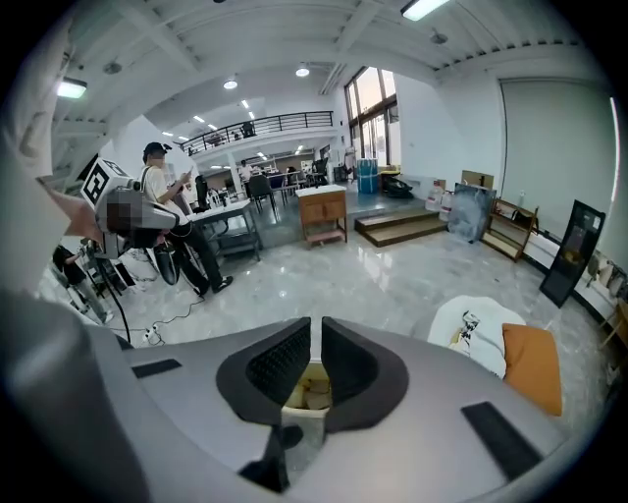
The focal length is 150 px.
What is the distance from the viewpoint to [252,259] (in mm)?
2048

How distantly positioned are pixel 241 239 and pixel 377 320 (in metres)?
2.085

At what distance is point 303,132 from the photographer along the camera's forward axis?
570.6 cm

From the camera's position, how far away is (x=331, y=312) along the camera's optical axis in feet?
3.750

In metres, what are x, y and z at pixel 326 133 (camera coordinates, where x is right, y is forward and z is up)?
(0.445, 5.850, 5.411)

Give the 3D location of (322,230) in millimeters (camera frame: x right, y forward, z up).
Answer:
(89, 2290, 315)

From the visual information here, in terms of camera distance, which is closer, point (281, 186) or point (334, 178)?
point (281, 186)

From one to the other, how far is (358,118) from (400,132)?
252.3 centimetres

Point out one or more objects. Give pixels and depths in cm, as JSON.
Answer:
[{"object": "open bin", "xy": [310, 390], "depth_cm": 62.2}]

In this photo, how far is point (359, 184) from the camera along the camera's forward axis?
11.696 feet

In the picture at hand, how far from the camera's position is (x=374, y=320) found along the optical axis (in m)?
1.013

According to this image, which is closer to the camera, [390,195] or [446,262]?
[446,262]

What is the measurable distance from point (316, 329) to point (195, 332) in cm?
111.8

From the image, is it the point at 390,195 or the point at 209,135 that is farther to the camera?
the point at 209,135

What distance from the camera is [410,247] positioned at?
5.751 ft

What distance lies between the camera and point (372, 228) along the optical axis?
2080mm

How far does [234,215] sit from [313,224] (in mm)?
1113

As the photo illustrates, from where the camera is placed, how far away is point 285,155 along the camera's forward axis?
6.581 metres
